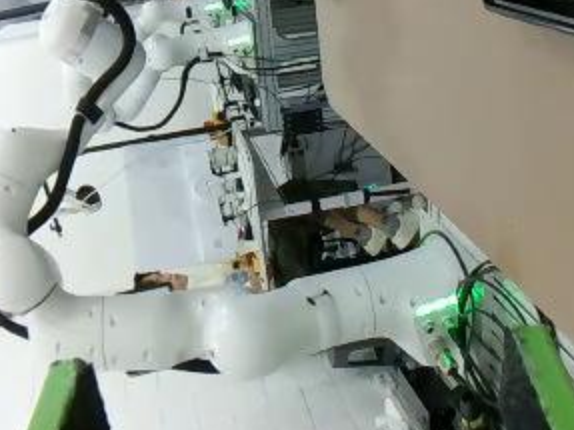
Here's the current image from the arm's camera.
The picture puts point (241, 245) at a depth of 279.5 centimeters.
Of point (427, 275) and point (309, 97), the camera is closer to point (427, 275).
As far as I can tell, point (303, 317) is 102.2 centimeters from the camera.
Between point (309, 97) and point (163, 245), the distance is 81.0 centimeters.
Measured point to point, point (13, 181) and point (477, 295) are 66.3 centimeters apart.
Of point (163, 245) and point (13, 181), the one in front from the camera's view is point (13, 181).
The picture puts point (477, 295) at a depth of 99.6 centimeters.
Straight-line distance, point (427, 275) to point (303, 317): 19.5 centimeters.
